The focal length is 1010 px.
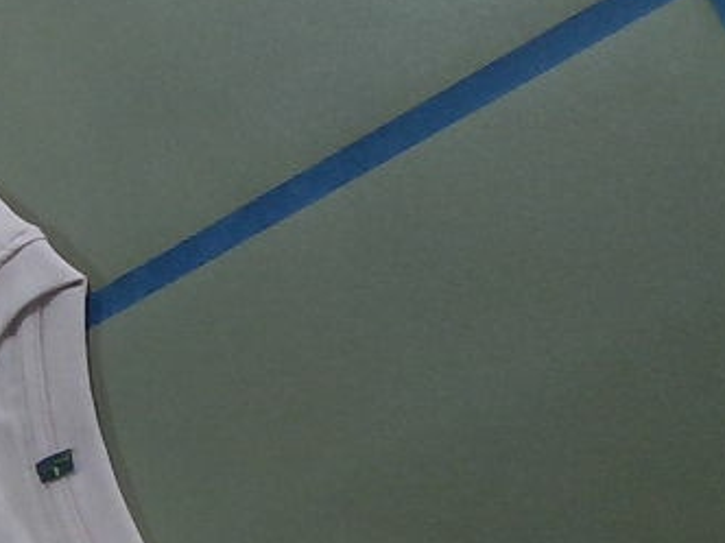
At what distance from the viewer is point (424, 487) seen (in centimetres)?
27.9

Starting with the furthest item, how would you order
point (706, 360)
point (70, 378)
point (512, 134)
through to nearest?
point (70, 378) > point (512, 134) > point (706, 360)

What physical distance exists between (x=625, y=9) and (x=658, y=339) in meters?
0.089

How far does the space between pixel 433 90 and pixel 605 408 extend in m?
0.100

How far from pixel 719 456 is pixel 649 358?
2.9cm

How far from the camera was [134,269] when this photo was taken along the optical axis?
0.310m

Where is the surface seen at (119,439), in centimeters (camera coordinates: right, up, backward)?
(-7.5, -5.2, -30.4)

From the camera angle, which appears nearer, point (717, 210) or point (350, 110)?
point (717, 210)

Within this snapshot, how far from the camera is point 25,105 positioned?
329 mm

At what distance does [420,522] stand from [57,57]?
18.9 centimetres

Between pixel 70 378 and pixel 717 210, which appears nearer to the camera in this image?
pixel 717 210

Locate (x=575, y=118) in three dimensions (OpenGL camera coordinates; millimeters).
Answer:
(57, 41, -281)

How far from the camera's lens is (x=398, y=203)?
291mm

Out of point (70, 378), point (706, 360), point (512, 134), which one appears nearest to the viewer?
point (706, 360)

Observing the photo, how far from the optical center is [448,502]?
0.277 meters

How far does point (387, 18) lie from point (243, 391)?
118mm

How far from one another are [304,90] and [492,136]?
0.058 m

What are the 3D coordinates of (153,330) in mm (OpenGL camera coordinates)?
(-64, -18, -306)

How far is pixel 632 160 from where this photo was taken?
0.276 m

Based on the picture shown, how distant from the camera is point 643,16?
280mm

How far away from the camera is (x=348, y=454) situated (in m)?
0.285

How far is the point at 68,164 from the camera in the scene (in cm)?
32.1

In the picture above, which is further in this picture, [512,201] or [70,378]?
[70,378]
